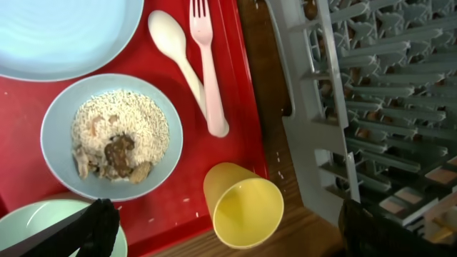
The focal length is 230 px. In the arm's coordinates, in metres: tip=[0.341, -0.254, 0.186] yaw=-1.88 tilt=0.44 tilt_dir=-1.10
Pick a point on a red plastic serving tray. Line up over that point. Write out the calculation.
Red plastic serving tray: pixel (21, 121)
Spot straight below the gripper: (179, 139)
Gap right in the image: about -0.149 m
Gap up in the image: about 0.020 m
Image right, in the arm's axes = (cos(yaw), sin(yaw)) = (cos(-1.88), sin(-1.88)) = (-0.304, -0.953)
Image up, in the arm's axes = (-sin(yaw), cos(yaw)) = (0.953, -0.304)
Move = gap right * image right + gap up * image up = -0.149 * (-0.304, -0.953) + 0.020 * (0.953, -0.304) = (0.064, 0.136) m
Goal = tip + move = (0.341, -0.254) + (0.064, 0.136) = (0.405, -0.118) m
Distance to move = sqrt(0.064^2 + 0.136^2) = 0.150 m
Lined up before the move (within 0.02 m)? 0.150 >= 0.02, so no
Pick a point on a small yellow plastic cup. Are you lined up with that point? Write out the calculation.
Small yellow plastic cup: pixel (243, 208)
Spot straight below the gripper: (179, 139)
Gap right in the image: about 0.068 m
Gap up in the image: about -0.081 m
Image right, in the arm's axes = (cos(yaw), sin(yaw)) = (cos(-1.88), sin(-1.88)) = (-0.304, -0.953)
Image up, in the arm's axes = (-sin(yaw), cos(yaw)) = (0.953, -0.304)
Move = gap right * image right + gap up * image up = 0.068 * (-0.304, -0.953) + (-0.081) * (0.953, -0.304) = (-0.098, -0.040) m
Goal = tip + move = (0.341, -0.254) + (-0.098, -0.040) = (0.243, -0.294) m
Distance to move = sqrt((-0.098)^2 + (-0.040)^2) = 0.106 m
Lined up (within 0.02 m)? 0.106 >= 0.02, so no
